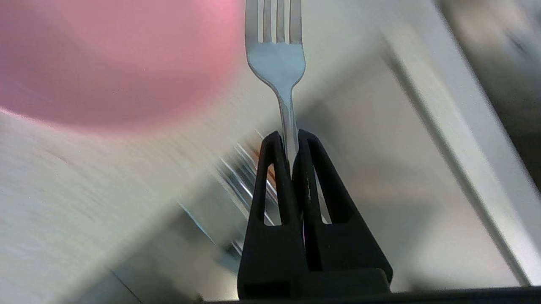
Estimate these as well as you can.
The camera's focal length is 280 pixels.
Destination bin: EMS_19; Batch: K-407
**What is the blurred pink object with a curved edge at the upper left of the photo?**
It appears to be a round pink dish, such as a bowl or a plate.

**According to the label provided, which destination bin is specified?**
The specified destination bin is EMS_19.

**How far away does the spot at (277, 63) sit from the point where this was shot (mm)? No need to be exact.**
139 mm.

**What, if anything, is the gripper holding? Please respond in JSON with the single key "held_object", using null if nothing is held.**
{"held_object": "fork"}

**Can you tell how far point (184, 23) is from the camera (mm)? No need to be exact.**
243 mm.

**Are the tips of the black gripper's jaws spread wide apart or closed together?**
Closed together

